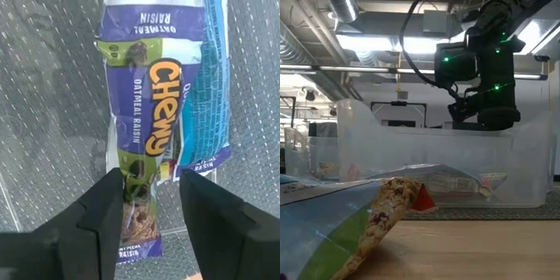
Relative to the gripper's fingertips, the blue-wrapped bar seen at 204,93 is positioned 2.1 cm right, 3.8 cm up and 0.6 cm forward.
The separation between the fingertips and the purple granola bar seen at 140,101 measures 3.9 cm.
